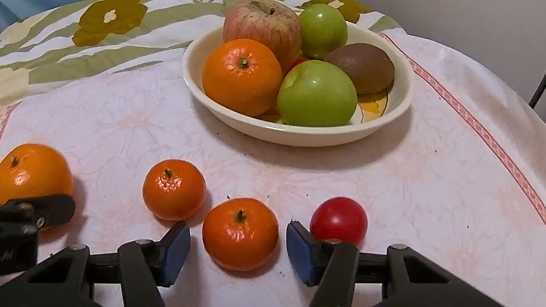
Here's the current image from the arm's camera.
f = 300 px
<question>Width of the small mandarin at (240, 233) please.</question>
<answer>Around 3.9 centimetres</answer>
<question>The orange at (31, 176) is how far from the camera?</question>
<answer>Around 15.3 centimetres</answer>
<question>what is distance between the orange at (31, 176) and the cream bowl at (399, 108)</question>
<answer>Around 24.3 centimetres</answer>
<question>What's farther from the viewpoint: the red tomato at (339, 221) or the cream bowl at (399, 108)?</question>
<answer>The cream bowl</answer>
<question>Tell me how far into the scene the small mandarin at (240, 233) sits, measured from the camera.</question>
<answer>Around 14.1 centimetres</answer>
